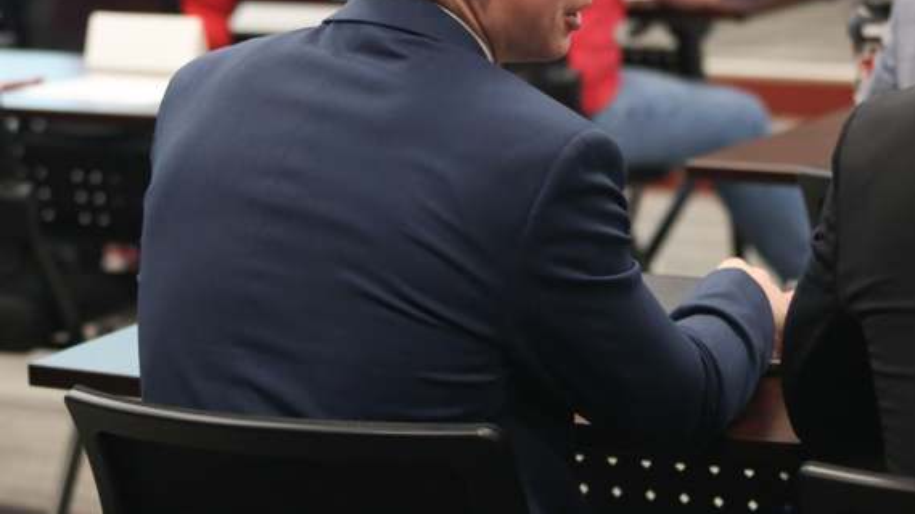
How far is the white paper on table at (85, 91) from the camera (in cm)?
650.8
